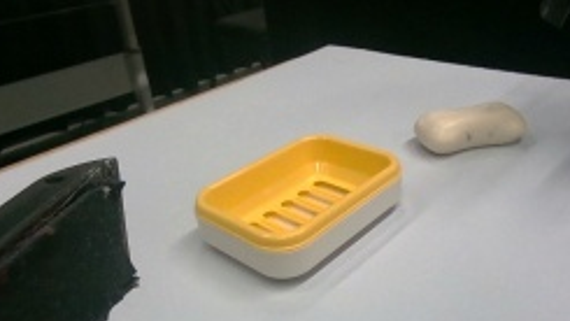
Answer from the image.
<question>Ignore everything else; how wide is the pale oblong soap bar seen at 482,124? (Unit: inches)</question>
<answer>Roughly 1.3 inches</answer>
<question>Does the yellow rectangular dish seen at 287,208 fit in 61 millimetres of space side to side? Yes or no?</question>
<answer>No</answer>
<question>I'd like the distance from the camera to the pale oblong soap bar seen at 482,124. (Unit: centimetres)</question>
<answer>Roughly 42.8 centimetres</answer>
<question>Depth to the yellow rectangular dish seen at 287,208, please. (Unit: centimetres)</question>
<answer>Roughly 35.9 centimetres</answer>
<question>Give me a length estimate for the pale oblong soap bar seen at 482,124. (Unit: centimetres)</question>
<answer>Roughly 9.3 centimetres</answer>
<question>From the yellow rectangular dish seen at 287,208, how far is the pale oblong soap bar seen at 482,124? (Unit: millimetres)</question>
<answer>Roughly 186 millimetres</answer>
